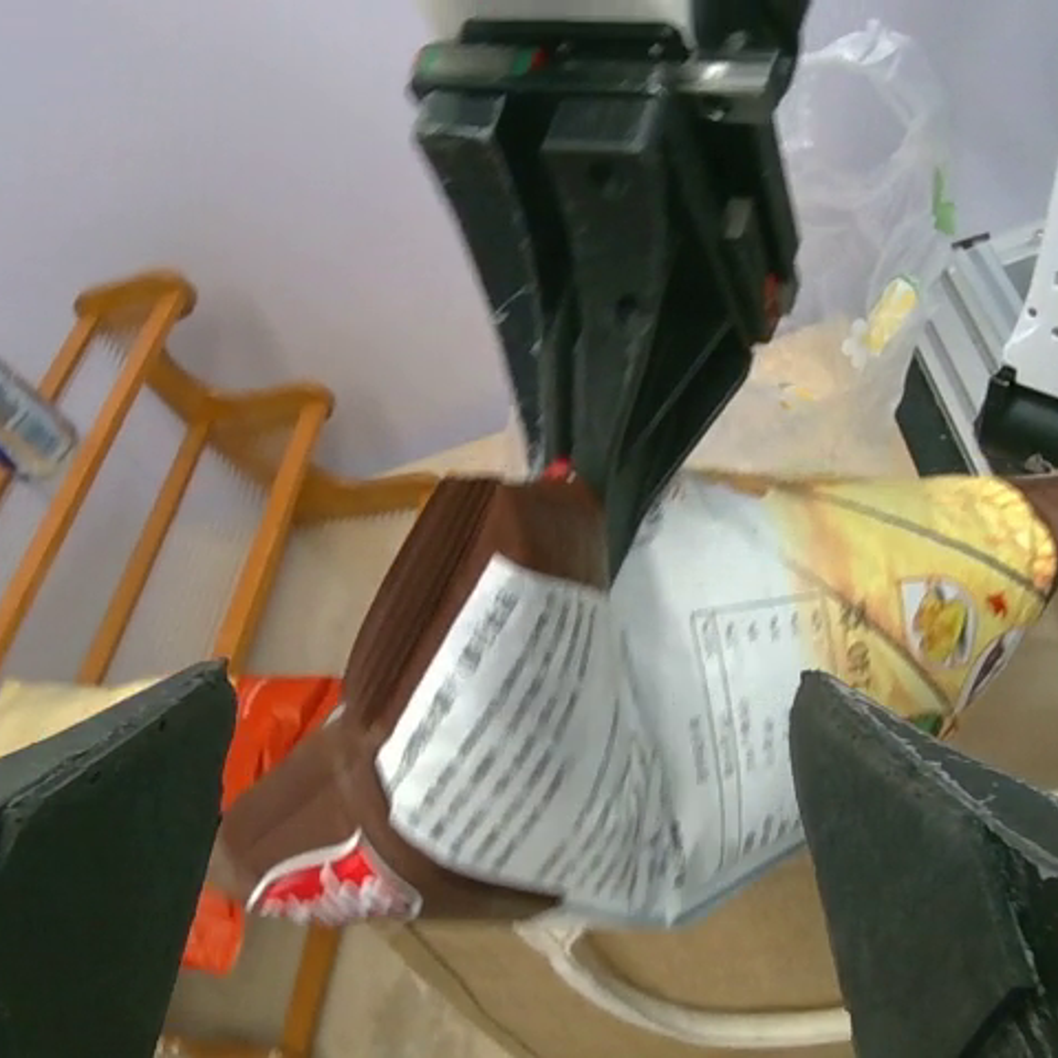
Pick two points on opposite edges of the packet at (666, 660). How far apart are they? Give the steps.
Real span ≈ 11.2 cm
Opposite edges: (663, 497), (672, 924)
Span in the image = √((672 - 663)² + (924 - 497)²) = 427 px
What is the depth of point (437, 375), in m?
0.90
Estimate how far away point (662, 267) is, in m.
0.20
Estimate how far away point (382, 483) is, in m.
0.90
